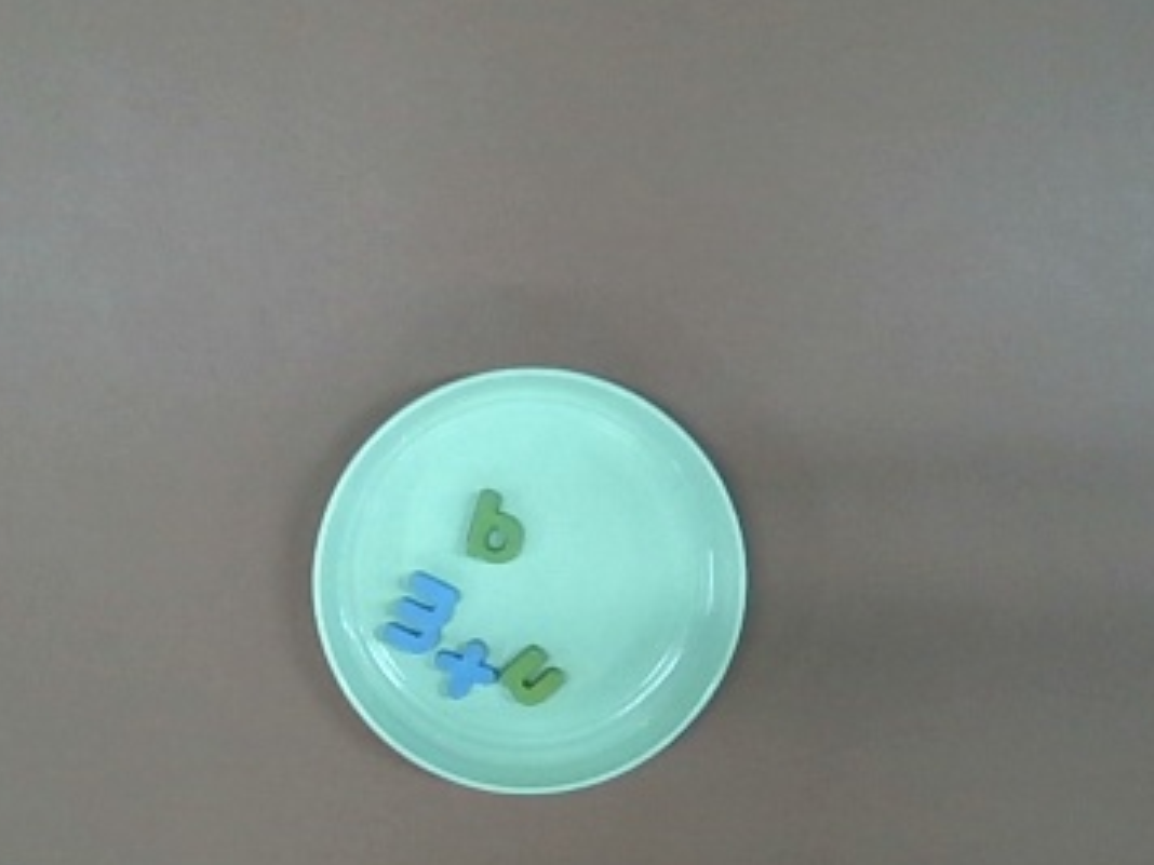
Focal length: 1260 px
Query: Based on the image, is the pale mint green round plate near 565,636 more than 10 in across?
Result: no
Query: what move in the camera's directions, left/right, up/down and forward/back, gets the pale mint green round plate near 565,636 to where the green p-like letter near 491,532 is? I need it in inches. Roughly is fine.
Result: 1 in left, 2 in up, 0 in back
